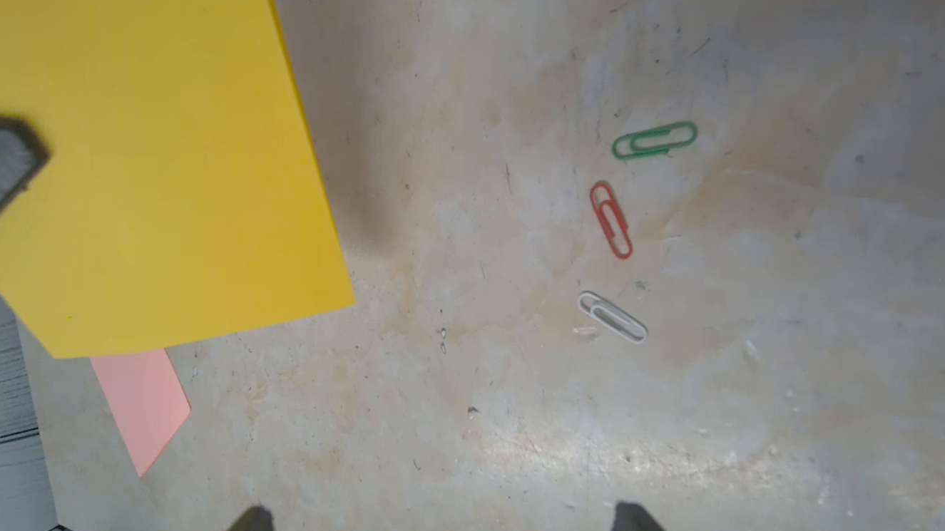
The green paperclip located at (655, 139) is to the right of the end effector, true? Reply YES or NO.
YES.
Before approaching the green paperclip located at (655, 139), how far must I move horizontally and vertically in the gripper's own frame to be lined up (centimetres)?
7.1 centimetres right; 4.3 centimetres up.
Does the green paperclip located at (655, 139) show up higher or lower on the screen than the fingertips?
Higher.
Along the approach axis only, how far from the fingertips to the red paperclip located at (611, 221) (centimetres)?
10.1 centimetres.
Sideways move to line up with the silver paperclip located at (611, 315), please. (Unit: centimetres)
6.2 centimetres right.
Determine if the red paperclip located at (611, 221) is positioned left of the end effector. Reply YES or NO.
NO.
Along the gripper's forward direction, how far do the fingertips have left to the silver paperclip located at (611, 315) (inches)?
3.6 inches.
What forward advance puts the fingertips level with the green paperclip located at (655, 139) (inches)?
4.0 inches.
